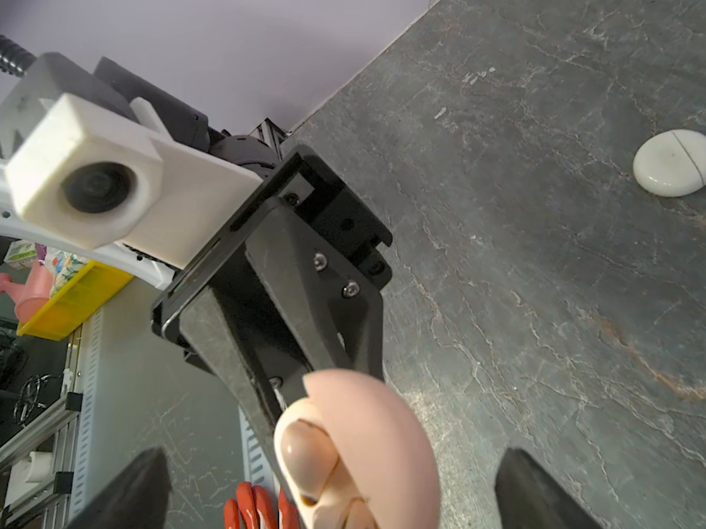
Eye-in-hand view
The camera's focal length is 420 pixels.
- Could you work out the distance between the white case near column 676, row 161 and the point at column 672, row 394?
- 15.6 cm
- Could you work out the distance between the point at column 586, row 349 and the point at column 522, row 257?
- 8.5 cm
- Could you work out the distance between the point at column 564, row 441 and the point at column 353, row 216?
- 24.9 cm
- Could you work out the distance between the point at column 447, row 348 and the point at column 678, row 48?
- 31.1 cm
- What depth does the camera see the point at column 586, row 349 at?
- 33.4 cm
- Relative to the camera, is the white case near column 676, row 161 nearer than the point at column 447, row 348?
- yep
